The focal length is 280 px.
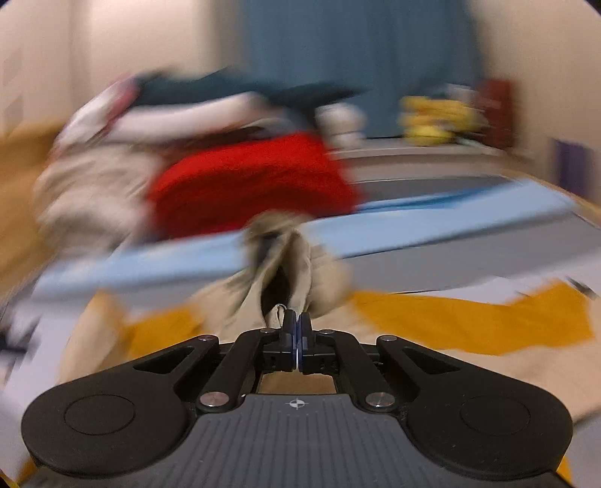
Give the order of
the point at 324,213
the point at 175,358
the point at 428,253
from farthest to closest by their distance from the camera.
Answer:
the point at 324,213 > the point at 428,253 > the point at 175,358

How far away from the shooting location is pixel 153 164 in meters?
0.77

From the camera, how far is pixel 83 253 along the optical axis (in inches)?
31.22

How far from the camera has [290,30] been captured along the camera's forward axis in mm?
1419

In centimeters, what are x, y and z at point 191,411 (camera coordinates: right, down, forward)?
(-2.5, 3.6, 5.3)

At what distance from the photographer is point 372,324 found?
0.37 m

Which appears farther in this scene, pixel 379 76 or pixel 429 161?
pixel 379 76

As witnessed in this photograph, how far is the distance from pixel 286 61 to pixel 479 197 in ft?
4.90

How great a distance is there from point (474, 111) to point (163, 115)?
1353mm

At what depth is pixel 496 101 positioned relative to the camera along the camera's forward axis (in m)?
0.94

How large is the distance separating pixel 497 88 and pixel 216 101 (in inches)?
49.38

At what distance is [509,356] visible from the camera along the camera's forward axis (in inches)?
9.83

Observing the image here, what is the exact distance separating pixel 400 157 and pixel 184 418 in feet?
4.01

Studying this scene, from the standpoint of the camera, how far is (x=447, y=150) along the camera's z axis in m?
1.04

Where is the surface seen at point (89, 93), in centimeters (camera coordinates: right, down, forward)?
(-119.7, -91.3, 106.8)

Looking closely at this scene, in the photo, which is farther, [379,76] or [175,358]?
[379,76]

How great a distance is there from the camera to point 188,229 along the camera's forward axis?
74.9cm

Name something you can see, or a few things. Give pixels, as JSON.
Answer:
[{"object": "jacket", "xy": [289, 278]}]
